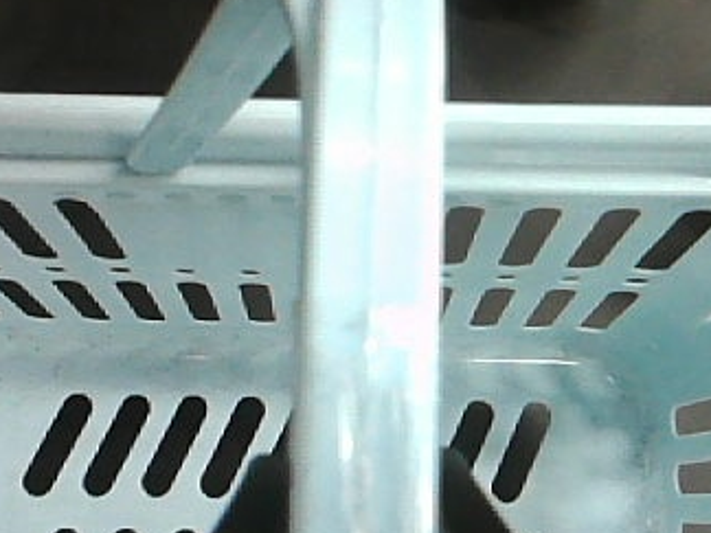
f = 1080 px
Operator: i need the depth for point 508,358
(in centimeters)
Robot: ~34.2 centimeters.
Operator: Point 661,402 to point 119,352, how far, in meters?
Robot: ~0.166 meters.
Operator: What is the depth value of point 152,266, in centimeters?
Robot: ~27.6 centimeters.
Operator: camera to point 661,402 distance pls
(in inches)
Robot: ~12.7 inches.
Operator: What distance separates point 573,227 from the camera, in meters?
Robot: ~0.239 meters.
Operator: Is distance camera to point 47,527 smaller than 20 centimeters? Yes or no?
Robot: No.
